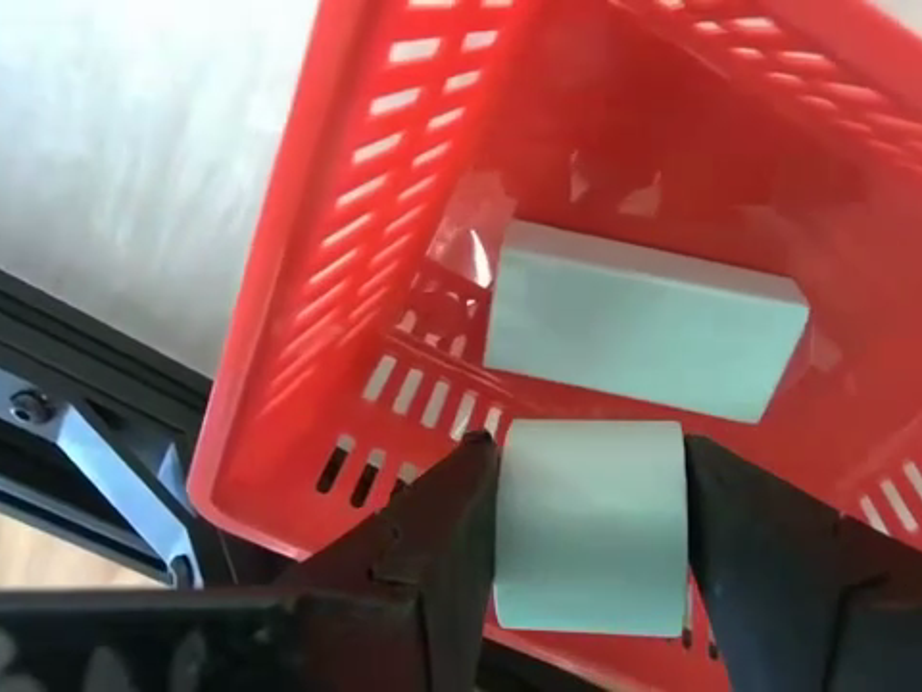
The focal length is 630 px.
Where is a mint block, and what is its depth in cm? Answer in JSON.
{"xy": [590, 521], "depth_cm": 9.4}
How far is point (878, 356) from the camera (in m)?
0.168
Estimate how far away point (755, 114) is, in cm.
13.2
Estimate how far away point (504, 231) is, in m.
0.151
